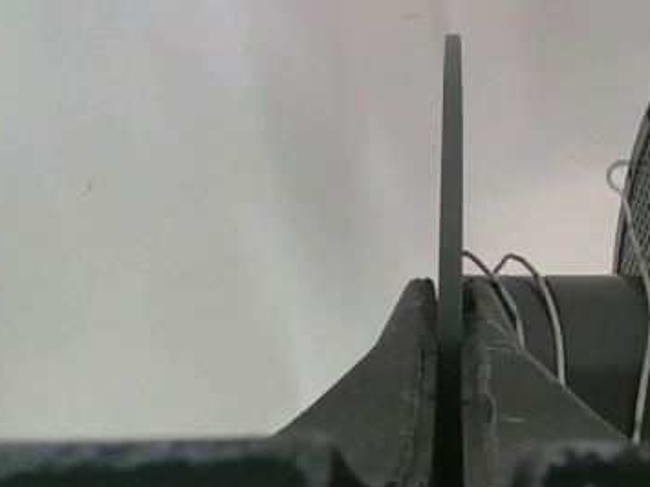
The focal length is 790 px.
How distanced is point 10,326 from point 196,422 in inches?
4.55

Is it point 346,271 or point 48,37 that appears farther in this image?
point 48,37

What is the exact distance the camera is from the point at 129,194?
48.2cm

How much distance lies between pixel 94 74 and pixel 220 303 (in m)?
0.167

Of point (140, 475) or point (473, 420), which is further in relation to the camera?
point (473, 420)

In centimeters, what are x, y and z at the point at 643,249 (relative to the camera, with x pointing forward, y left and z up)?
(19.8, -8.4, -0.2)

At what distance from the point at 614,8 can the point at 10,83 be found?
386 mm

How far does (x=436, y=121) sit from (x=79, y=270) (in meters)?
0.223

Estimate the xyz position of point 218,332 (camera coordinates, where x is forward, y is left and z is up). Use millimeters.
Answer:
(454, 56, -48)

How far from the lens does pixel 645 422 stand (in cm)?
14.4

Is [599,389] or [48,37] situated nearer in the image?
[599,389]

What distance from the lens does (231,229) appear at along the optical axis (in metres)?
0.471

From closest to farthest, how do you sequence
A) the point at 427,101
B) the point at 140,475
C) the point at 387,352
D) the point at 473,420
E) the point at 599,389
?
the point at 140,475 → the point at 473,420 → the point at 387,352 → the point at 599,389 → the point at 427,101

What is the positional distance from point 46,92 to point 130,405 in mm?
198

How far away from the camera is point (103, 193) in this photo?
48.3cm

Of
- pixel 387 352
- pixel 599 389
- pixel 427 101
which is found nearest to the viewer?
pixel 387 352

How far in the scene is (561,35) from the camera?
0.495 meters

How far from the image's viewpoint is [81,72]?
50.8 centimetres

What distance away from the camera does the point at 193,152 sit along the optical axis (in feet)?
1.598

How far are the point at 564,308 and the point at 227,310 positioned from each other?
315 mm

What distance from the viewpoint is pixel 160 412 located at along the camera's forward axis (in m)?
0.443

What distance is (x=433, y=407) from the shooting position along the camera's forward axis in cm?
8.9

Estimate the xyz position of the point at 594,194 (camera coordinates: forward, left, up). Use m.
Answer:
(0.461, -0.165, 0.029)
